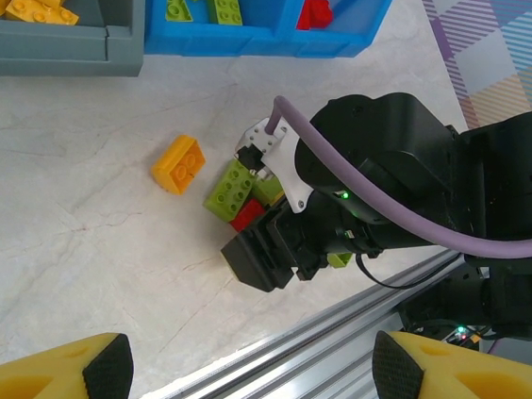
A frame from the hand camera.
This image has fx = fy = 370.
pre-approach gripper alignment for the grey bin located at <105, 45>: 4.6 in to the left / 2.5 in up
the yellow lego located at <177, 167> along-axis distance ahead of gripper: 10.1 in
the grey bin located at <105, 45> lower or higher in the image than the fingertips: higher
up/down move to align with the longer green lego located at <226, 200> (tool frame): 3.1 in down
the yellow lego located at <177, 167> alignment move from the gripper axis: 2.6 in to the left / 1.6 in down
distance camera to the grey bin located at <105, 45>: 11.8 in
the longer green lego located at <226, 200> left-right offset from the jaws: 0.9 in to the left
